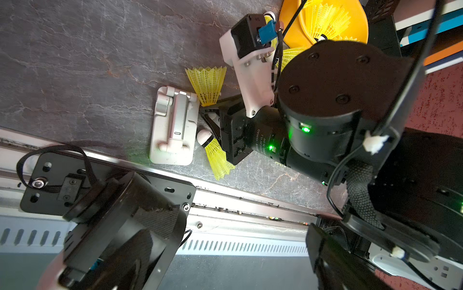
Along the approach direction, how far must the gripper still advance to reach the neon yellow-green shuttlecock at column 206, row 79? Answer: Approximately 20.3 cm.
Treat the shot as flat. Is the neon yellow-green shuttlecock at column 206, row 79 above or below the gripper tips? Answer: Above.
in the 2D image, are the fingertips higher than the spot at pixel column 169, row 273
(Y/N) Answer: Y.
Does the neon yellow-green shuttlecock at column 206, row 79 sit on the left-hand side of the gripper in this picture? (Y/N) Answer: Y
